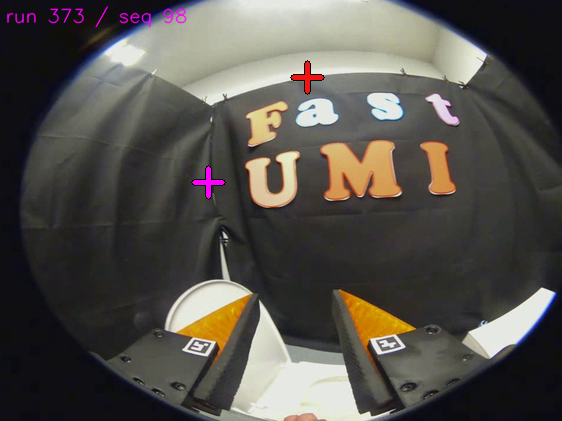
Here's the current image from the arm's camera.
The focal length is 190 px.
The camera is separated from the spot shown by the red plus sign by 1.016m.
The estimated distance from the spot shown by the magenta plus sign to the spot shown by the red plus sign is 1.127m.
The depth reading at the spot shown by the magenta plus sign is 1.230m.
